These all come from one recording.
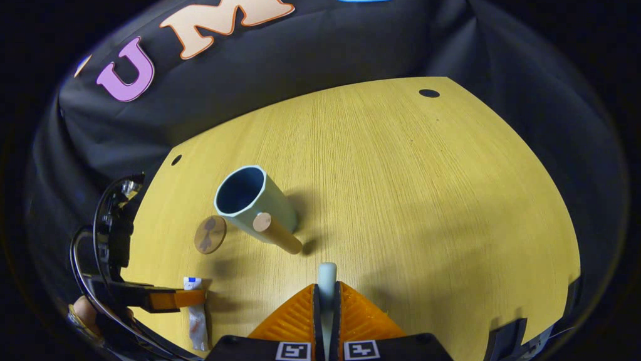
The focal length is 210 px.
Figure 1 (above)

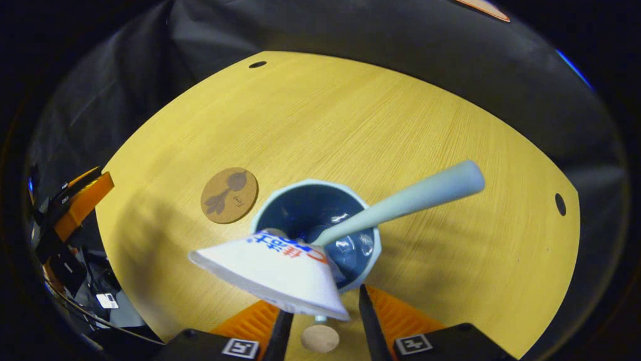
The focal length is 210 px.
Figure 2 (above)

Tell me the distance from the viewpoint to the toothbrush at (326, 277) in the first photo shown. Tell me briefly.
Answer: Roughly 129 mm from the viewpoint.
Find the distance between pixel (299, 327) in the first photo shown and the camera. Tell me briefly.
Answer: Roughly 75 mm.
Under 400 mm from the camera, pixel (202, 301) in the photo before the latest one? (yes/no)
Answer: Yes
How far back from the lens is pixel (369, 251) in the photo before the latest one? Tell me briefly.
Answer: Somewhere near 228 mm.
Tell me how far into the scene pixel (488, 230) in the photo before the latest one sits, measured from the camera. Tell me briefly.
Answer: About 189 mm from the camera.
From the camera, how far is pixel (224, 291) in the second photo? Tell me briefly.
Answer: Approximately 171 mm.
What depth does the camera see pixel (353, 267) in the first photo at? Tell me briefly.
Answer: I'd say 218 mm.
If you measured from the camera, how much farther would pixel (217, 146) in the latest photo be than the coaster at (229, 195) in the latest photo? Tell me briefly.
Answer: Depth difference is 55 mm.
